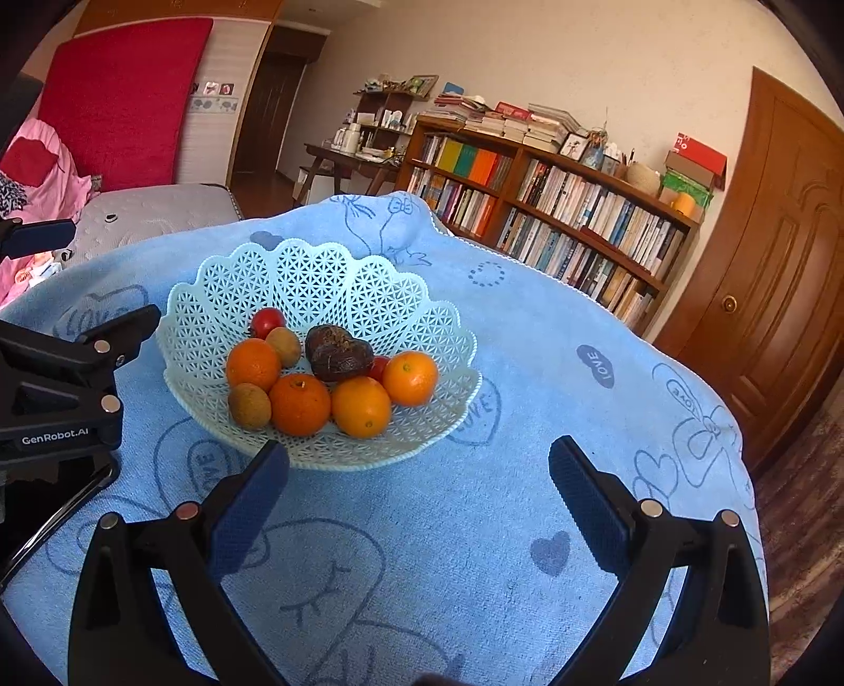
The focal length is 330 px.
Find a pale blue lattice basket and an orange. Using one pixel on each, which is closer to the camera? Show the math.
Pale blue lattice basket: at (320, 284), depth ≈ 28.2 cm
Orange: at (362, 408), depth ≈ 18.7 cm
Depths: 18.7 < 28.2
Answer: orange
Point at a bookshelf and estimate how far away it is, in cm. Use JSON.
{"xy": [646, 286], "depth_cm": 97.1}
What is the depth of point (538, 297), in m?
0.461
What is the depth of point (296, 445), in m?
0.172
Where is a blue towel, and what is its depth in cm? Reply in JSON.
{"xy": [449, 561], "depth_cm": 15.3}
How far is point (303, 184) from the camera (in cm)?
268.7
